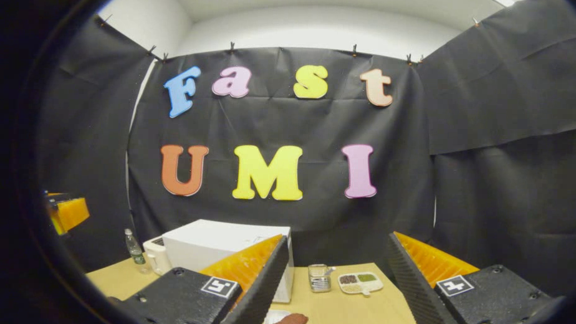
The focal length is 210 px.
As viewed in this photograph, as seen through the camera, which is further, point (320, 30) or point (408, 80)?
point (320, 30)

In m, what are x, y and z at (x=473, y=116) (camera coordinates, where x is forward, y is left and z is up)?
(0.604, -0.842, 0.244)

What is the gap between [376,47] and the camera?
1089 millimetres

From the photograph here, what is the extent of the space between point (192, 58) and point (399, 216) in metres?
1.657

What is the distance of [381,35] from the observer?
1.311 m

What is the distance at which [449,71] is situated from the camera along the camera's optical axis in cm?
72.8

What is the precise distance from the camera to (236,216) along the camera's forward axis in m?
0.978

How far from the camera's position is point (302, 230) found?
953mm

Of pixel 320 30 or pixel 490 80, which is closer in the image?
pixel 490 80

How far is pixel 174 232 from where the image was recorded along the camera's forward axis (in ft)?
2.107

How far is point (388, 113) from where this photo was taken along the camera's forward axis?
3.238ft

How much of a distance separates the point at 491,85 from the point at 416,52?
0.799 metres

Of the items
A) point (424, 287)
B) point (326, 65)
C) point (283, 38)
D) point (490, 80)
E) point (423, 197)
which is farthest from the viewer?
point (283, 38)

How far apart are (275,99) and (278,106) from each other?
0.183 ft

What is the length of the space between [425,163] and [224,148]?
3.619 feet

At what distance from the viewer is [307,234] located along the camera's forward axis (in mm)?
949

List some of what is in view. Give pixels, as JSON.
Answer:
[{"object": "food", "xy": [288, 322]}, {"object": "tabletop", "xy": [353, 322]}]

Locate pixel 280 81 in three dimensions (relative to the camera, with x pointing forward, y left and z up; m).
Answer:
(1.065, 0.059, 0.515)
